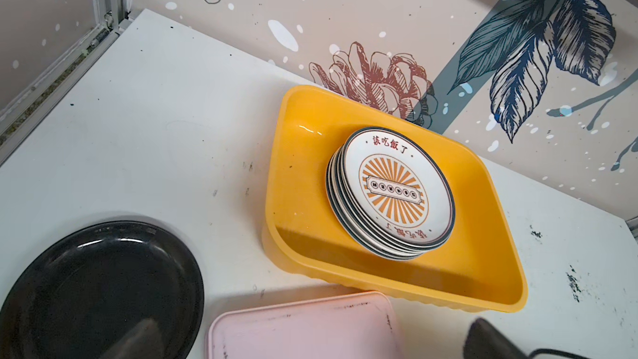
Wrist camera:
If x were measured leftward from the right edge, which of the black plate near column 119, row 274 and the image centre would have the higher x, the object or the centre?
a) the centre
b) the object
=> b) the object
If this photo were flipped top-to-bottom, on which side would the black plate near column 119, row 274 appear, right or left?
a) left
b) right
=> a) left
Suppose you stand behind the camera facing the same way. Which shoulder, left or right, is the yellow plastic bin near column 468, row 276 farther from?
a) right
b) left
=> b) left
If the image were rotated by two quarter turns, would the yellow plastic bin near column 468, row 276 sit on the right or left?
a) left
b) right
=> a) left
